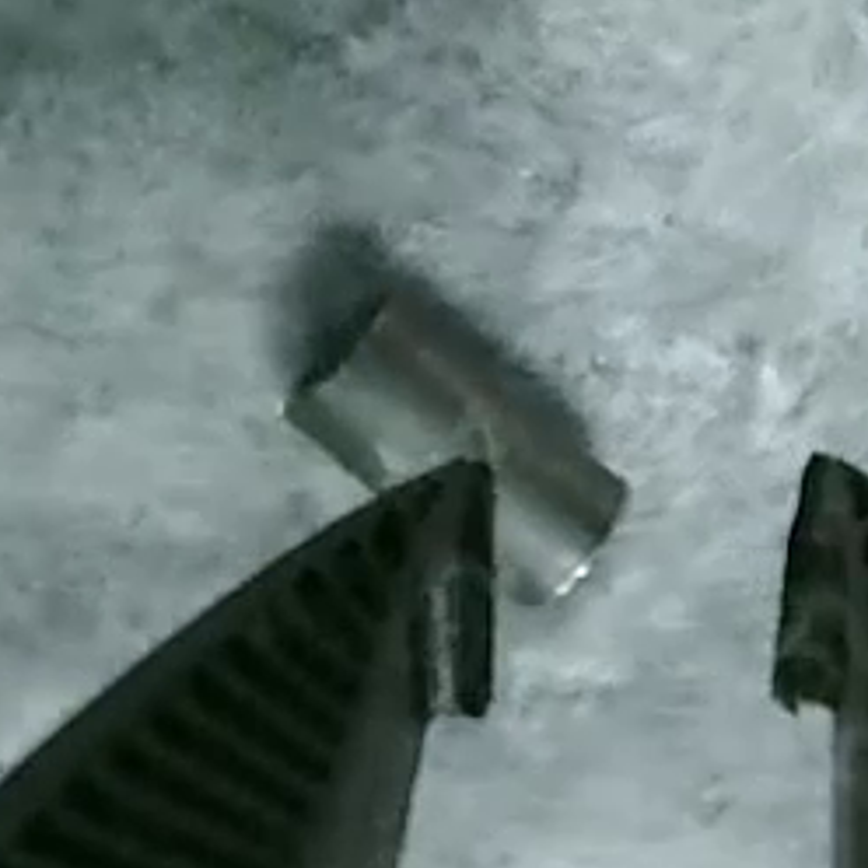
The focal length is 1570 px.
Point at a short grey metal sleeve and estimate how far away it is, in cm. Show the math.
Position in the image: (411, 397)
Edge pixels: (341, 344), (591, 558)
Size in the image = sqrt((591 - 341)^2 + (558 - 344)^2) = 329 px
Real size ≈ 3.4 cm
Distance = focal length * real size / size in the image = 1570 * 3.4 / 329 = 16.2 cm
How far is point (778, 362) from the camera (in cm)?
18.2
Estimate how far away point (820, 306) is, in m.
0.183
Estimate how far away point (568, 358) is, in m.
0.177
